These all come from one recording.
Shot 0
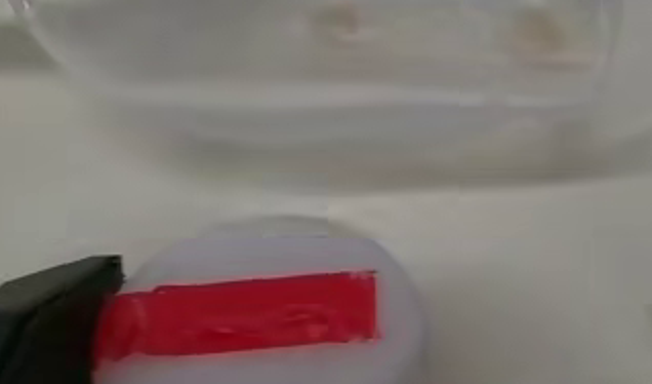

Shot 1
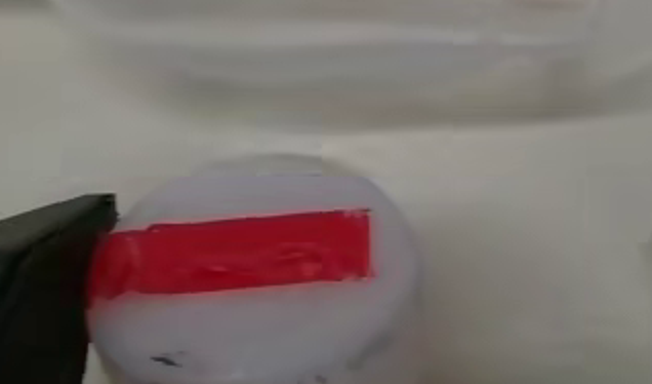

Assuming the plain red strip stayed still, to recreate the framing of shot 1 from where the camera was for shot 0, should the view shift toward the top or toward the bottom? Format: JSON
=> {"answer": "toward the bottom"}
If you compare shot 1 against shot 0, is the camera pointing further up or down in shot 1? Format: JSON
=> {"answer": "down"}
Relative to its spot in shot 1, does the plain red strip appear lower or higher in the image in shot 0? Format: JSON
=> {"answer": "lower"}
